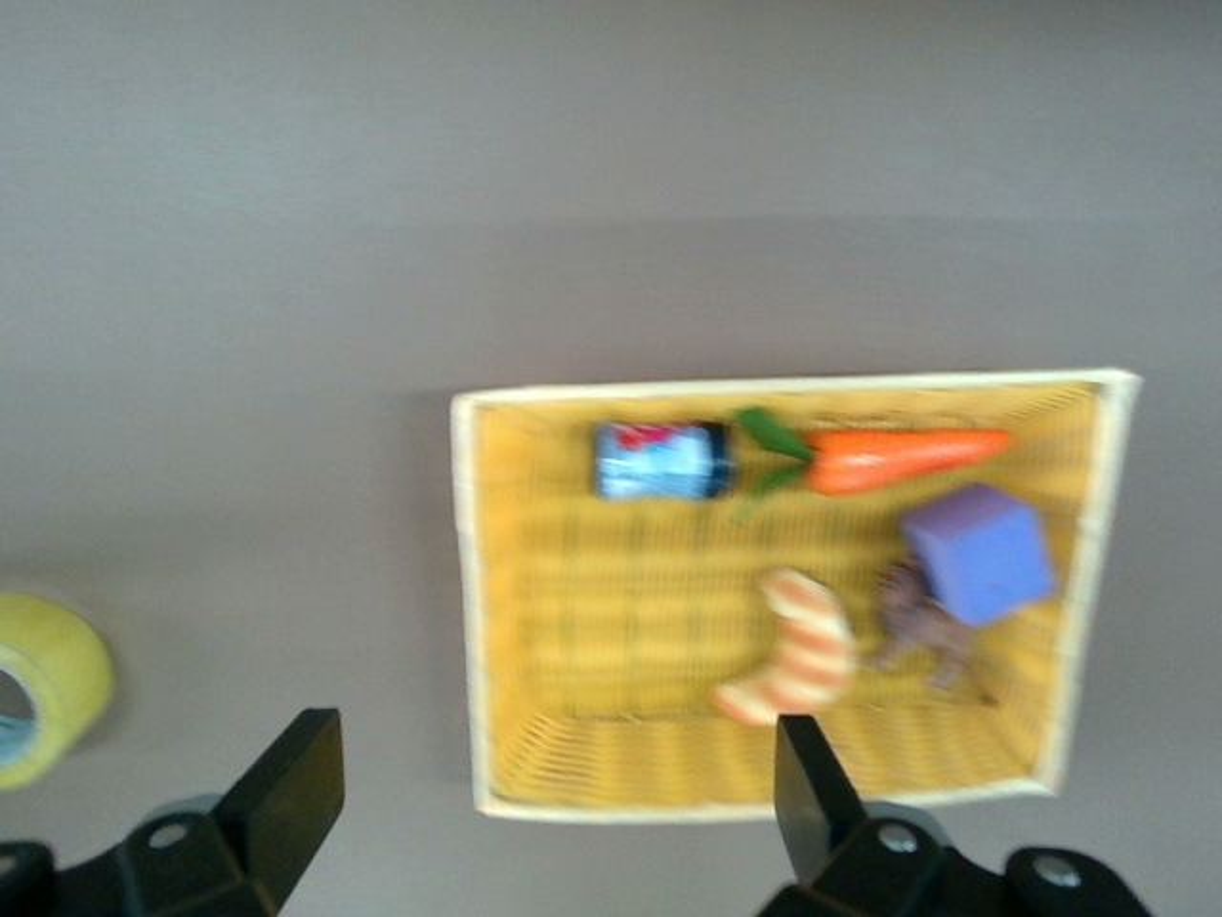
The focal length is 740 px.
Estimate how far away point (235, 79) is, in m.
0.411
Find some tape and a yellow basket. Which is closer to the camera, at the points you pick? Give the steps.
Tape: at (52, 654), depth ≈ 44.8 cm
Yellow basket: at (608, 610), depth ≈ 50.6 cm
Comparison: 44.8 < 50.6
Closer: tape
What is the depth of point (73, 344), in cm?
43.9
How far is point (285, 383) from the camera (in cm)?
45.5
